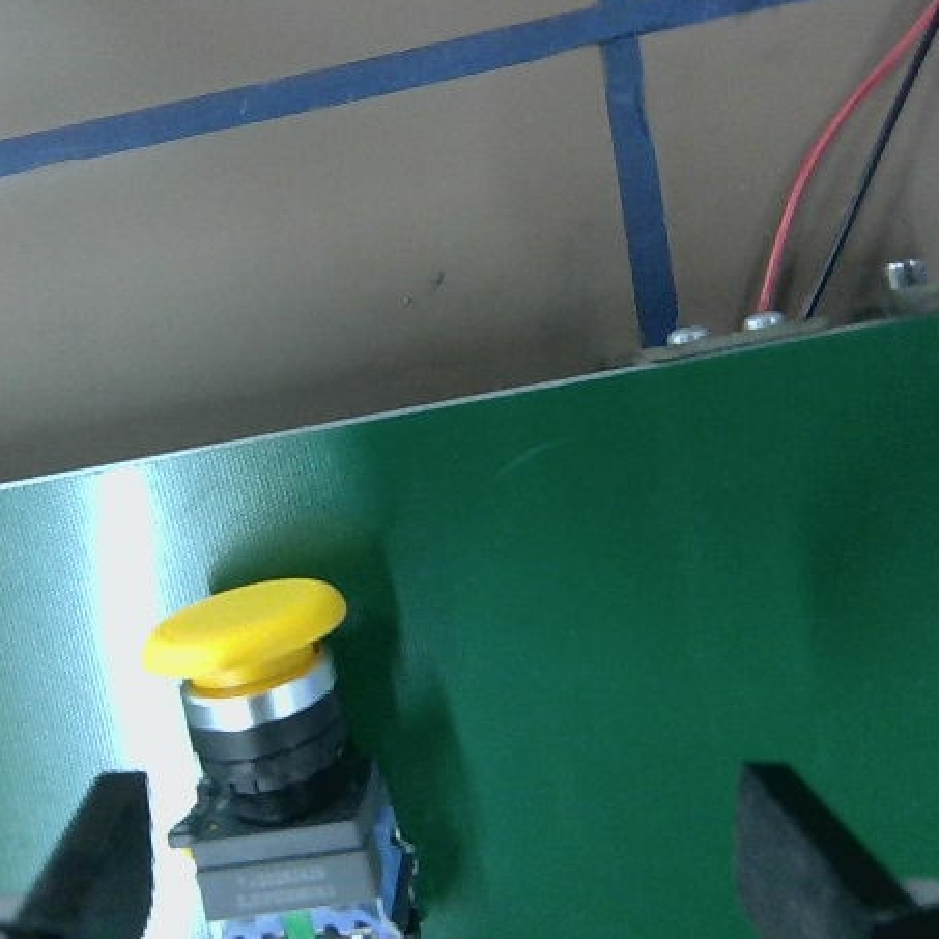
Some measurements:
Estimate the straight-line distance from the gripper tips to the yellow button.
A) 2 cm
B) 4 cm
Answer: B
